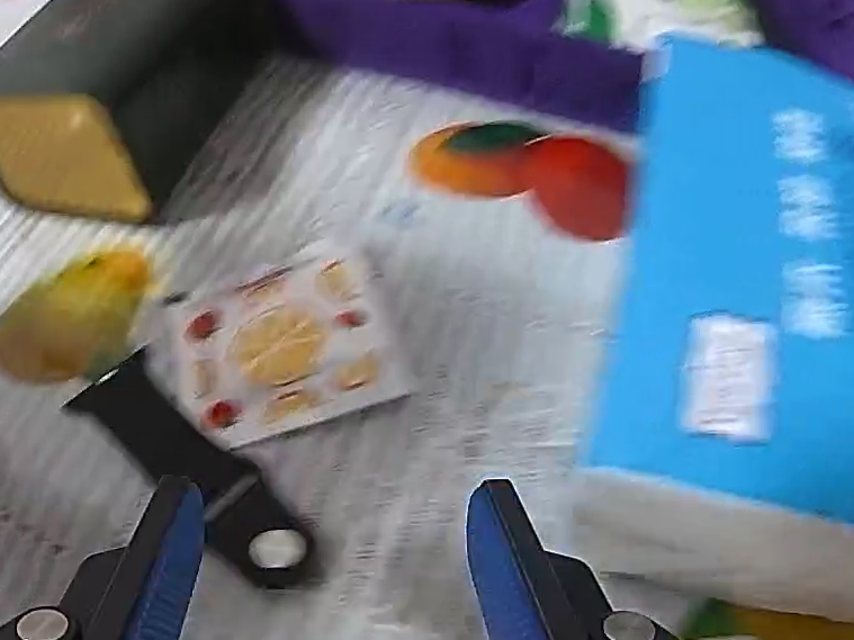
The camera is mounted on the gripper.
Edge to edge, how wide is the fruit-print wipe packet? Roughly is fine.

7 centimetres

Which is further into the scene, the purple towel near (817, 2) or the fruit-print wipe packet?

the purple towel

